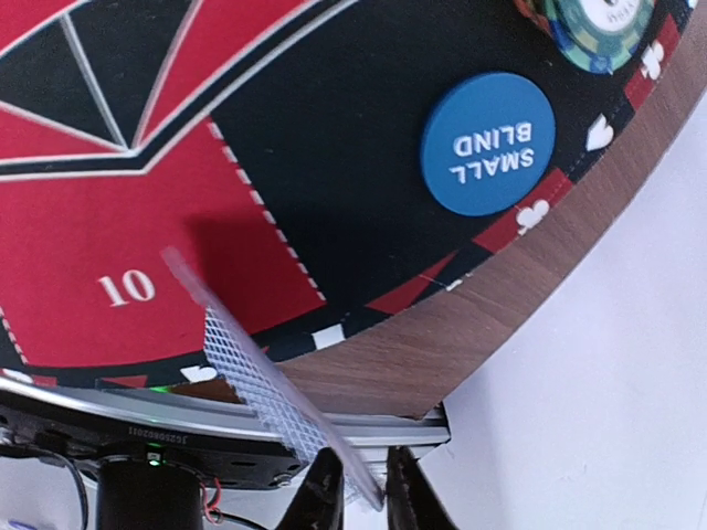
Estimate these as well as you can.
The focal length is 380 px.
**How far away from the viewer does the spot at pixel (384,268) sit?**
13.2 centimetres

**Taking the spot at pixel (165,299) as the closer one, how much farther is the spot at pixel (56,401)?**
2.2 centimetres

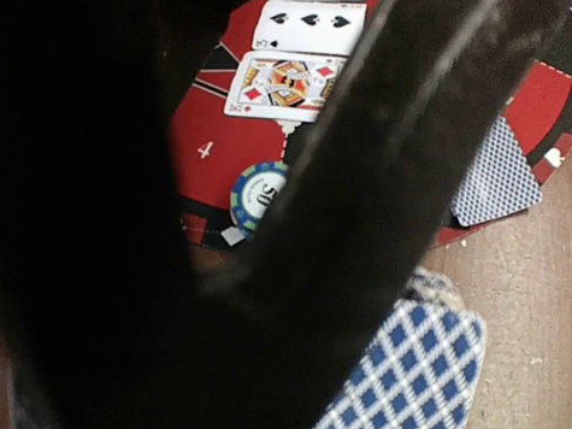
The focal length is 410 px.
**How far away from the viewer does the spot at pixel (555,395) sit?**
18.9 centimetres

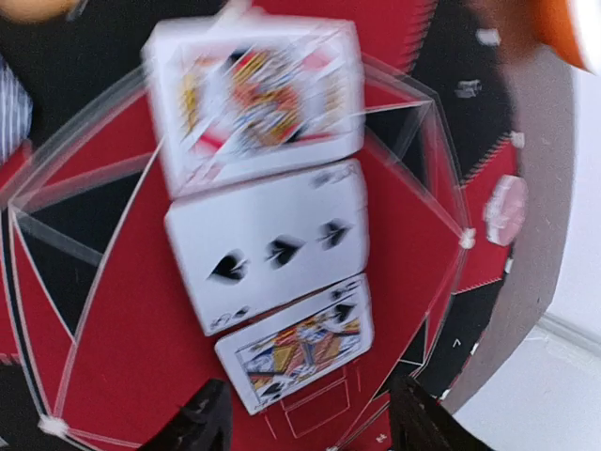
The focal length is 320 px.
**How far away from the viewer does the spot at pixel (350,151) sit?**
14.5 centimetres

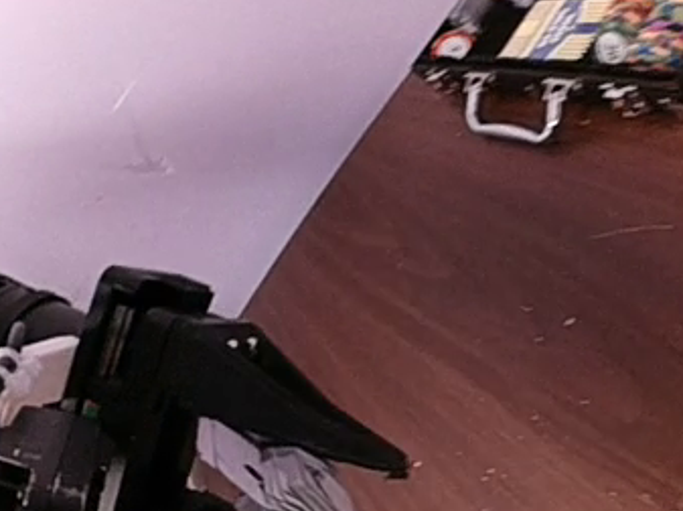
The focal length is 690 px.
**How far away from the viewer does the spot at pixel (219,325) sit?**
20.7 centimetres

